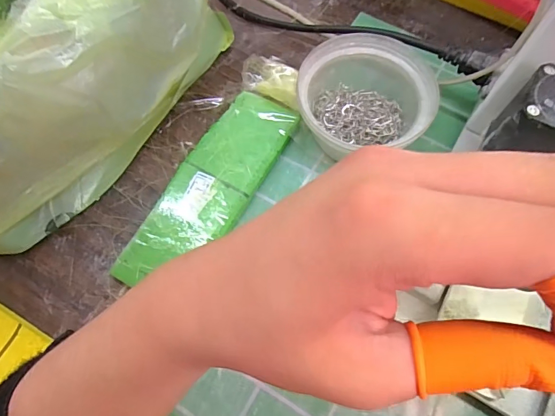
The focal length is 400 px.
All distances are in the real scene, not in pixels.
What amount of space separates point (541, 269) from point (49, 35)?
0.268 meters

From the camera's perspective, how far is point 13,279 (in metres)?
0.288

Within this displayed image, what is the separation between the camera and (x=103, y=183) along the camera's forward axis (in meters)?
0.311

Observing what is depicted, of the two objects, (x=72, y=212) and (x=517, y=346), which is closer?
(x=517, y=346)

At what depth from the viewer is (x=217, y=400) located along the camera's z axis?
0.846 feet

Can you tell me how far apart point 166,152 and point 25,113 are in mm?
107

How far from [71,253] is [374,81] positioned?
0.277 meters

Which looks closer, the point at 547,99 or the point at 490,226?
the point at 490,226

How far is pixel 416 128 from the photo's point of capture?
280mm

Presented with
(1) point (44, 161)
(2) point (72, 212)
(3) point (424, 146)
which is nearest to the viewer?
(1) point (44, 161)

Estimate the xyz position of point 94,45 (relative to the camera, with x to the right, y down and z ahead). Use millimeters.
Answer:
(-111, -99, 244)

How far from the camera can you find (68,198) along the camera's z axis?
29.9 centimetres

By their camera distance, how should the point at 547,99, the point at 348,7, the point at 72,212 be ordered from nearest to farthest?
the point at 547,99
the point at 72,212
the point at 348,7

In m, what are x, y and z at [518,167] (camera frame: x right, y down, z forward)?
(0.064, -0.011, 0.107)

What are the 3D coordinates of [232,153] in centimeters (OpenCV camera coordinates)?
(-3.5, -4.2, 31.2)

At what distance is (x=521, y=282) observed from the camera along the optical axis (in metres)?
0.094

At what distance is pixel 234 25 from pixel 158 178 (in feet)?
0.547

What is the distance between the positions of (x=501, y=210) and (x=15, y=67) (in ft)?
0.813

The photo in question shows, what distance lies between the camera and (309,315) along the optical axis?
4.34 inches

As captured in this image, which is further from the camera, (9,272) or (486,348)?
(9,272)

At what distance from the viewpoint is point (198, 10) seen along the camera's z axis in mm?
293

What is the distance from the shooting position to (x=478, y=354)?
11.4 centimetres

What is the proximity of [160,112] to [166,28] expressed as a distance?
2.52 inches
